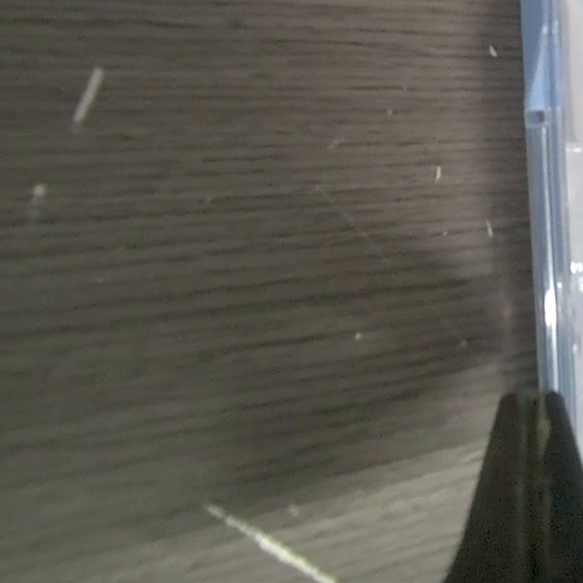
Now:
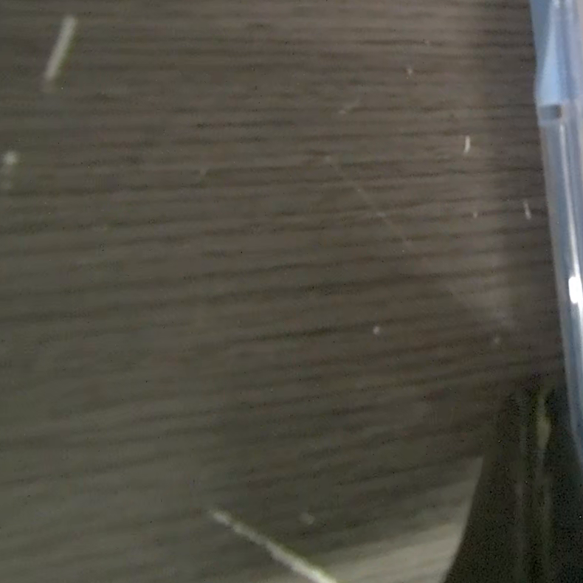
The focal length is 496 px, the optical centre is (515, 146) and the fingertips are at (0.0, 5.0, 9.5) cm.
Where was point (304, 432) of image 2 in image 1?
[292, 430]
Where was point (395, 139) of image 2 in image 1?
[375, 169]
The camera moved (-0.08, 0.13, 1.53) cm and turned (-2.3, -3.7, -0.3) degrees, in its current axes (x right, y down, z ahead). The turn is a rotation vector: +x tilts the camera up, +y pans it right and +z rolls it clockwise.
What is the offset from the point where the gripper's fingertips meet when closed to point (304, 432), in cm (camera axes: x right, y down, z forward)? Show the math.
Same point in image 1: (292, 430)
Lens distortion: small
Without the rotation = (292, 430) rotated by (2.3, 3.7, 0.3) degrees = (332, 396)
Shift in y = 396 - 432 = -36 px
Pixels from centre = 396 - 146 = 250 px
Depth = (focal length · move down - pixels from centre · move ahead) / shift = (496 · 0.13 - 250 · 1.53) / (-36) = (64.48 - 382.5) / (-36) = -318.02 / (-36) = 8.8 cm
Right of the camera ≈ -3.8 cm
Down from the camera ≈ 4.8 cm
From the fingertips = (right, down, depth) - fingertips = (-3.8, 4.8, 8.8) - (0.0, 5.0, 9.5) = (-3.8, -0.2, -0.7) cm
Between the fingers? maybe
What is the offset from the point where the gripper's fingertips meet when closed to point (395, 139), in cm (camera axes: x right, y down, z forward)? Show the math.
Same point in image 1: (375, 169)
Lens distortion: small
Without the rotation = (375, 169) rotated by (2.3, 3.7, 0.3) degrees = (409, 148)
Shift in x = 409 - 395 = 14 px
Pixels from centre = 409 - 515 = -106 px
Depth = (focal length · move right - pixels from centre · move ahead) / shift = (496 · (-0.08) - (-106) · 1.53) / 14 = (-39.68 - (-162.18)) / 14 = 122.5 / 14 = 8.8 cm
Right of the camera = (x - centre x) · depth / focal length = (395 - 515) · 8.8 / 496 = -2.1 cm
Down from the camera = (y - centre y) · depth / focal length = (139 - 146) · 8.8 / 496 = -0.1 cm
From the fingertips = (right, down, depth) - fingertips = (-2.1, -0.1, 8.8) - (0.0, 5.0, 9.5) = (-2.1, -5.1, -0.7) cm
Between the fingers? no
